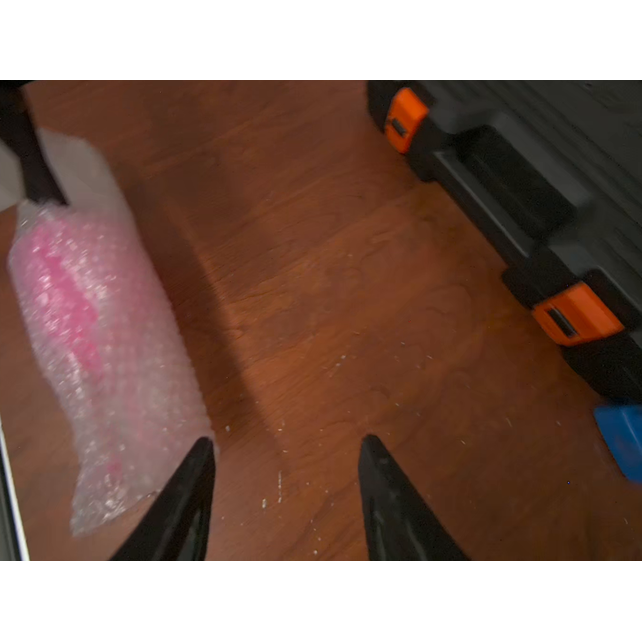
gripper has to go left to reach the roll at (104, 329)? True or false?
true

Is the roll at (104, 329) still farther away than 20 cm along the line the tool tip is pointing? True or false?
false

